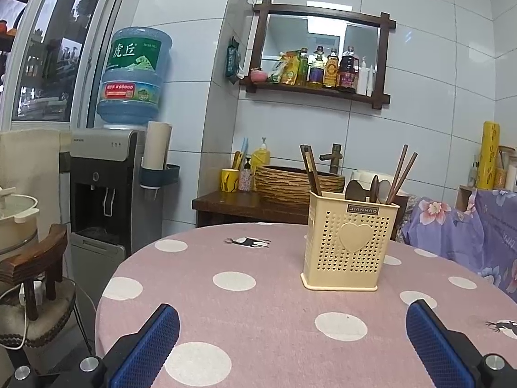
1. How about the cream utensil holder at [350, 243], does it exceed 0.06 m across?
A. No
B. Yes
B. Yes
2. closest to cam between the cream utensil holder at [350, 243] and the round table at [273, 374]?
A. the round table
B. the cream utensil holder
A. the round table
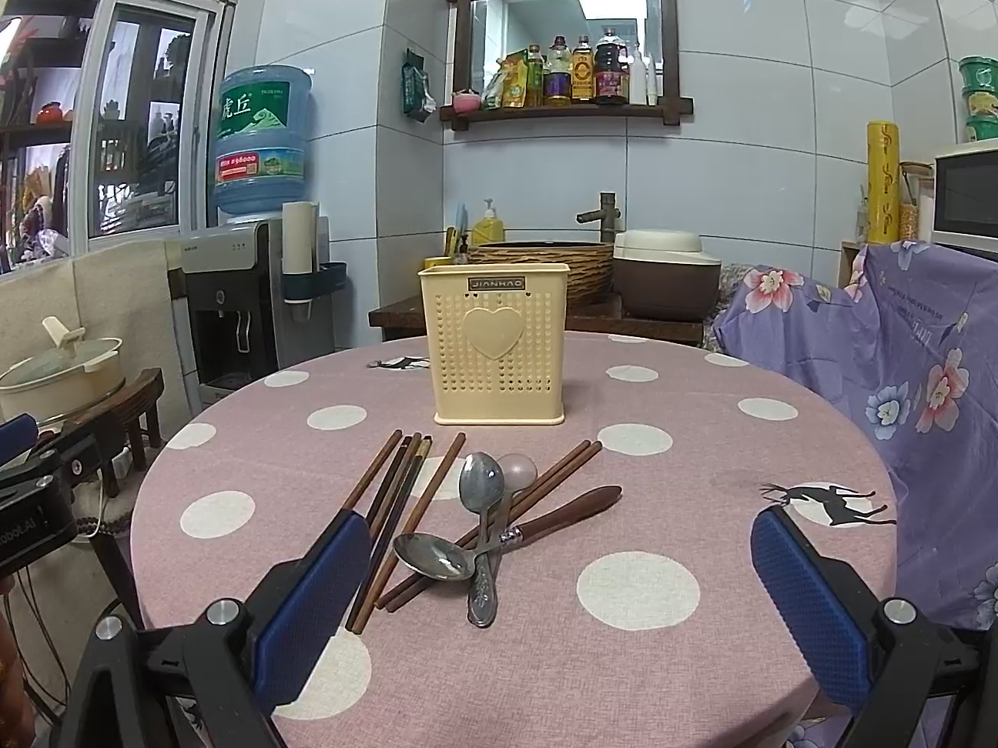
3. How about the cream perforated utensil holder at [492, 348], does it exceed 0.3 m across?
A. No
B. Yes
A. No
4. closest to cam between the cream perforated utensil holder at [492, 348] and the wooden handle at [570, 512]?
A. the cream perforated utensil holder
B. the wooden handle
B. the wooden handle
